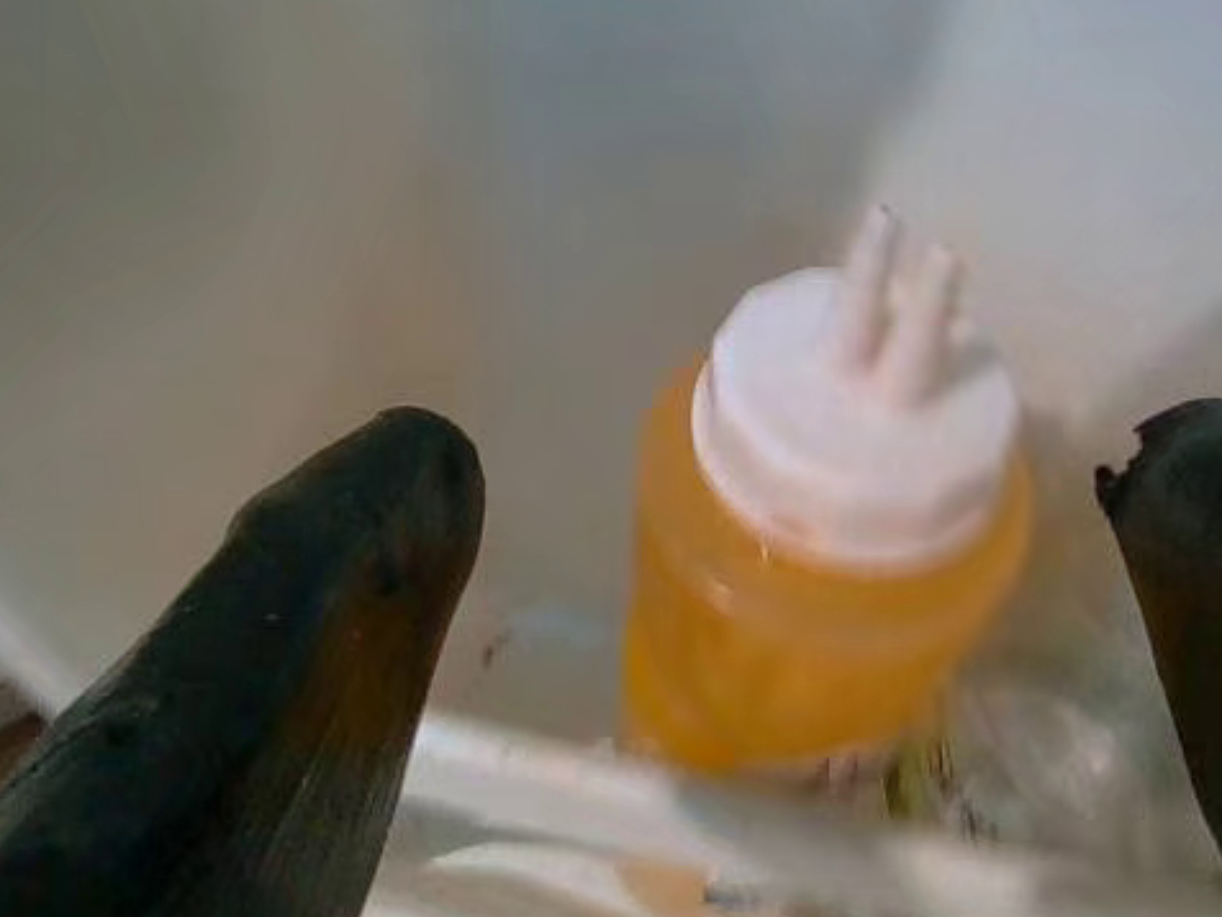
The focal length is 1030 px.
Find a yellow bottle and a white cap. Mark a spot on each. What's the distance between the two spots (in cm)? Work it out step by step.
Yellow bottle: at (833, 486), depth: about 9.8 cm
White cap: at (856, 412), depth: about 10.0 cm
Offset across the image: about 0.8 cm
Depth offset = 10.0 - 9.8 = 0.2 cm
Total distance = sqrt(offset across the image^2 + depth offset^2) = sqrt(0.8^2 + 0.2^2) = 0.8 cm
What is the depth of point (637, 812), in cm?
12.6
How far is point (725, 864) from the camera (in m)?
0.126
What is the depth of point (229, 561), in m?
0.072
